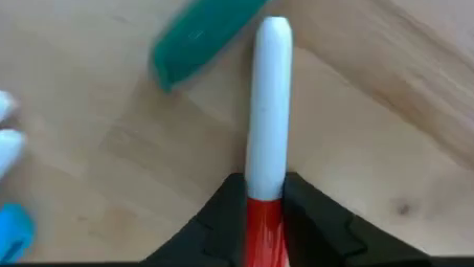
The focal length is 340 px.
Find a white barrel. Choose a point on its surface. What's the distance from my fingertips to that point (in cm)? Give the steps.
Where the fingertips would meet: at (270, 191), depth ≈ 10.9 cm
White barrel: at (261, 190), depth ≈ 9.8 cm
Forward = object depth - fingertip depth = 9.8 - 10.9 = -1.1 cm
Right of the fingertips ≈ -0.4 cm
Down from the fingertips ≈ -0.2 cm
Distance = √(forward² + right² + down²) = √((-1.1)² + (-0.4)² + (-0.2)²) = 1.2 cm
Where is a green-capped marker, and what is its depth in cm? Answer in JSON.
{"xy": [212, 18], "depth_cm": 8.8}
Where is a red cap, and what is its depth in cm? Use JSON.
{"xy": [265, 245], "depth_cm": 10.3}
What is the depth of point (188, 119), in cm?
10.2
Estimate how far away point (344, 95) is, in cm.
9.9
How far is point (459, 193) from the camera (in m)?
0.107
